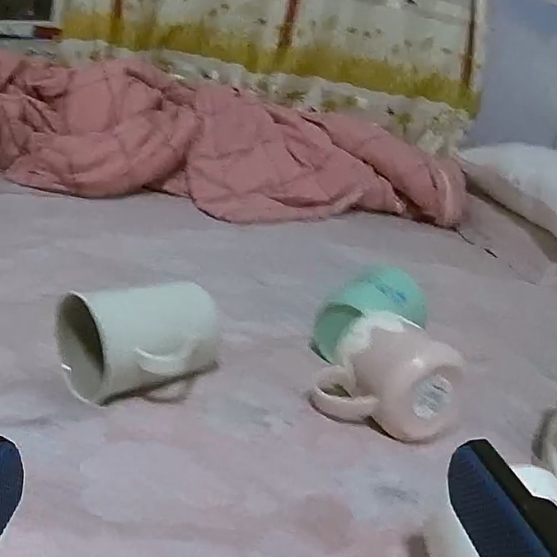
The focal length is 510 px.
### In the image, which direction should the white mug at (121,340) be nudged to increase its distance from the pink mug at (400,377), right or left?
Left.

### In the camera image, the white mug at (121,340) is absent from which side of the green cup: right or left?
Right.

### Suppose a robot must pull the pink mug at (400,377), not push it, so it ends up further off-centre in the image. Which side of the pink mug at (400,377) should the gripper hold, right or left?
Right.

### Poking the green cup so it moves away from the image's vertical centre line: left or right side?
Left.

